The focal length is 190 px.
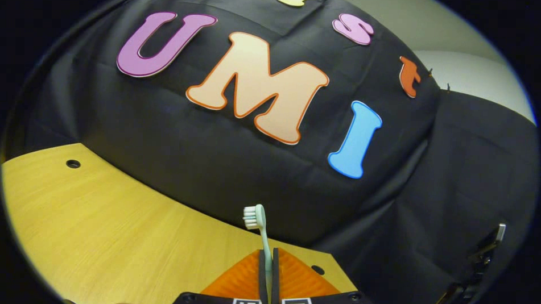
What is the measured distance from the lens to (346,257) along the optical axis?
0.69 m

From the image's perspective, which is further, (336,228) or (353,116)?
(336,228)

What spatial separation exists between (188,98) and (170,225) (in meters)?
0.38

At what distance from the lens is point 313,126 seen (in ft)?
1.79

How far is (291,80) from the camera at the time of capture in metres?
0.51

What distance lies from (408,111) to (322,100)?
0.45 meters

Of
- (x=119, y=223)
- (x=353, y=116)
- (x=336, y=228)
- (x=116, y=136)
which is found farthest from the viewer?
(x=336, y=228)

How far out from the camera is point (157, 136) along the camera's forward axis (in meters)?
0.45

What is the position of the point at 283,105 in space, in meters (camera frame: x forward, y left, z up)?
(0.512, -0.037, 0.152)

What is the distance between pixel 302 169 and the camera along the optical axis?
555 mm

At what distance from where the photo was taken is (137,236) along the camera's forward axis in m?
0.26

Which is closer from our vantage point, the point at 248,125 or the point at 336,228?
the point at 248,125

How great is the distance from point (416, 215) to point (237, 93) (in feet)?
2.81

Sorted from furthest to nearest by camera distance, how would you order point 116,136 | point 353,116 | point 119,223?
point 353,116
point 116,136
point 119,223

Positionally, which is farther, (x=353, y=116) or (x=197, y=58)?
(x=353, y=116)

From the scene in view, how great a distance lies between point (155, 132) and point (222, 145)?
0.21 m

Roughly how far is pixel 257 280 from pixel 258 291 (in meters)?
0.01

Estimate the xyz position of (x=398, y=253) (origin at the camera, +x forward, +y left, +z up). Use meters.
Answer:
(0.517, -0.559, -0.472)

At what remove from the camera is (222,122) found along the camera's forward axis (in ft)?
1.58

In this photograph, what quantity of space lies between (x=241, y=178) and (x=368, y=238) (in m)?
0.70

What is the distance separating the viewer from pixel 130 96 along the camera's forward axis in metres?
0.40

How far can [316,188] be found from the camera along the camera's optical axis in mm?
577

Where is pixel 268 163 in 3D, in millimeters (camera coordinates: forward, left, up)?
(529, 7, -37)
